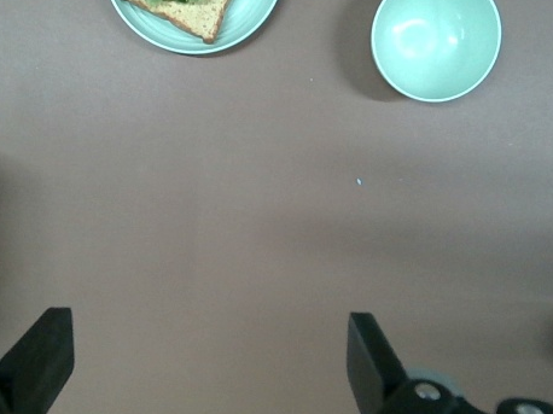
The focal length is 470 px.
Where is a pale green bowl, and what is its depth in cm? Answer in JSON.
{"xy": [436, 34], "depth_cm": 51.8}
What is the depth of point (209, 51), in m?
0.512
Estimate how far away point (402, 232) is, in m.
0.563
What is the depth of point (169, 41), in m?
0.525
